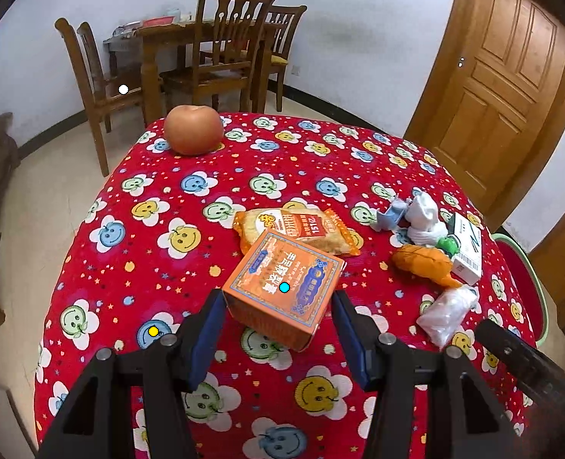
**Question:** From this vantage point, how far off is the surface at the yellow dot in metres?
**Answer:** About 0.133 m.

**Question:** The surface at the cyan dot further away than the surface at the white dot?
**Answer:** No.

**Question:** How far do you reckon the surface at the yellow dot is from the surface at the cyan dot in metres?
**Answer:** About 0.102 m.

